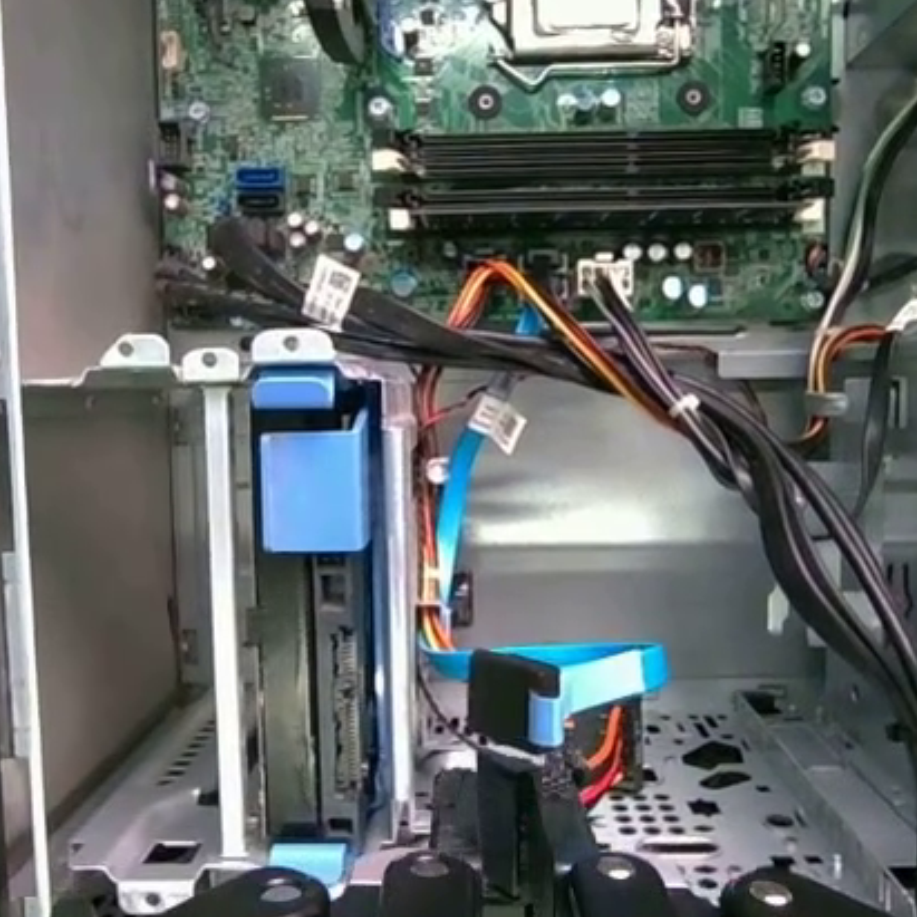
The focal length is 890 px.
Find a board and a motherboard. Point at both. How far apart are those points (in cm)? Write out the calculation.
Board: at (253, 88), depth: about 32.0 cm
Motherboard: at (416, 94), depth: about 31.9 cm
Offset in the image plane: about 6.0 cm
Depth offset = 32.0 - 31.9 = 0.1 cm
Distance = sqrt(offset in the image plane^2 + depth offset^2) = sqrt(6.0^2 + 0.1^2) = 6.0 cm
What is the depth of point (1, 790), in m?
0.186
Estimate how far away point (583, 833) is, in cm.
12.6
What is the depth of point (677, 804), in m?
0.268
